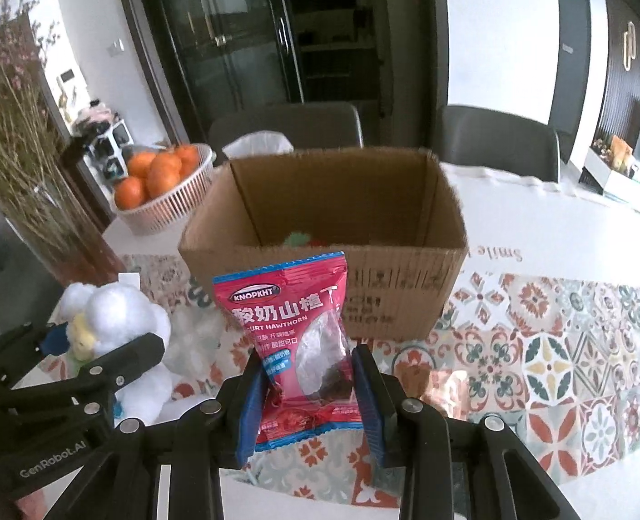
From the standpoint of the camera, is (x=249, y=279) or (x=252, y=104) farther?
(x=252, y=104)

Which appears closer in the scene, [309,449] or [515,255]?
[309,449]

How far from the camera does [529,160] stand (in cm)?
51.9

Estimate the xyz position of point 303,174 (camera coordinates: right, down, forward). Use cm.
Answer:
(-1.8, -9.9, 31.3)

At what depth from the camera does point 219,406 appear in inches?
2.88

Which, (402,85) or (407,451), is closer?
(407,451)

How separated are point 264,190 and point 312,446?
29.5 cm

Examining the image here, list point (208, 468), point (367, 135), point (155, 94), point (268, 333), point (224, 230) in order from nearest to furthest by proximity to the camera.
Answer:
1. point (208, 468)
2. point (268, 333)
3. point (224, 230)
4. point (155, 94)
5. point (367, 135)

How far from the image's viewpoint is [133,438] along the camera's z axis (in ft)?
0.18

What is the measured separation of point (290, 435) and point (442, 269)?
153mm

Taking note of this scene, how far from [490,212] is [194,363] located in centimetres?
51.9

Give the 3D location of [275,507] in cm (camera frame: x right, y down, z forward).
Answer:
(-4.1, 23.6, 18.7)

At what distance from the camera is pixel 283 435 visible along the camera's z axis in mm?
100

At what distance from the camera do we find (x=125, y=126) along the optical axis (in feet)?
4.42

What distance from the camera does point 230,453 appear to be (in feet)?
0.19

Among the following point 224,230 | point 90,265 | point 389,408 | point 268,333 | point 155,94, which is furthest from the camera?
point 155,94

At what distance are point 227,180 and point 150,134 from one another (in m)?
1.66

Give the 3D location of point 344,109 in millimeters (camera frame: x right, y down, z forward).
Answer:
(55, -324, 538)

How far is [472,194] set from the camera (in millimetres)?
462

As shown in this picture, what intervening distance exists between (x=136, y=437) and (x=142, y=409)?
0.07 meters

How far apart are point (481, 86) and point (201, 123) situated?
157.9cm

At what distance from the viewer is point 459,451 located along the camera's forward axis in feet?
0.20

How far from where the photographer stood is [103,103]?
121.5 centimetres
